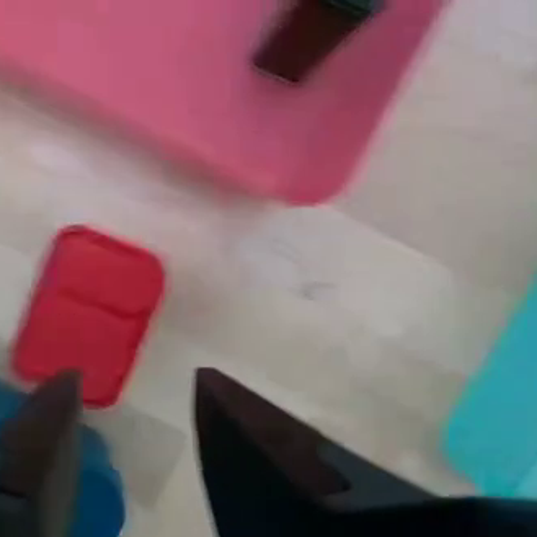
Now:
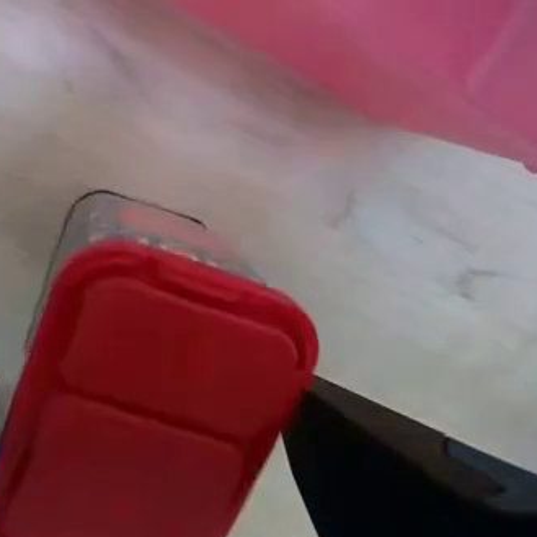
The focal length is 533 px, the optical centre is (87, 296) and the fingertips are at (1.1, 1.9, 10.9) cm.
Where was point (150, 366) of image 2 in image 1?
[89, 278]
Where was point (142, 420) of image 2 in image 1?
[86, 305]
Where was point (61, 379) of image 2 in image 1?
[52, 281]
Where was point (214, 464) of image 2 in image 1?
[119, 331]
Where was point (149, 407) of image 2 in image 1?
[89, 299]
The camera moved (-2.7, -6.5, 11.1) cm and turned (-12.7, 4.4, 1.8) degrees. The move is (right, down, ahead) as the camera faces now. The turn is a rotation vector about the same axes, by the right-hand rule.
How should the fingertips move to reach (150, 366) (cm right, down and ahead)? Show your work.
Same point in image 1: (89, 278)
Lens distortion: small
Corrected for the turn = (89, 278) rotated by (12.7, -4.4, -1.8) degrees = (45, 157)
Disparity in y = 157 - 366 = -209 px
Pixels from centre = 157 - 296 = -139 px
Depth = (focal length · move down - pixels from centre · move ahead) / disparity = (533 · (-6.5) - (-139) · 11.1) / (-209) = (-3464.5 - (-1542.9)) / (-209) = -1921.6 / (-209) = 9.2 cm
Right of the camera = (x - centre x) · depth / focal length = (150 - 87) · 9.2 / 533 = 1.1 cm
Down from the camera = (y - centre y) · depth / focal length = (366 - 296) · 9.2 / 533 = 1.2 cm
Offset = (right, down, depth) - fingertips = (1.1, 1.2, 9.2) - (1.1, 1.9, 10.9) = (0.0, -0.7, -1.7) cm
Between the fingers? maybe
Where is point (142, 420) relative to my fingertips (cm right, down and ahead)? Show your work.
Same point in image 1: (86, 305)
Lens distortion: small
Corrected for the turn = (86, 305) rotated by (12.7, -4.4, -1.8) degrees = (43, 186)
Disparity in y = 186 - 420 = -234 px
Pixels from centre = 186 - 296 = -110 px
Depth = (focal length · move down - pixels from centre · move ahead) / disparity = (533 · (-6.5) - (-110) · 11.1) / (-234) = (-3464.5 - (-1221)) / (-234) = -2243.5 / (-234) = 9.6 cm
Right of the camera = (x - centre x) · depth / focal length = (142 - 87) · 9.6 / 533 = 1.0 cm
Down from the camera = (y - centre y) · depth / focal length = (420 - 296) · 9.6 / 533 = 2.2 cm
Offset = (right, down, depth) - fingertips = (1.0, 2.2, 9.6) - (1.1, 1.9, 10.9) = (-0.1, 0.3, -1.3) cm
Between the fingers? yes
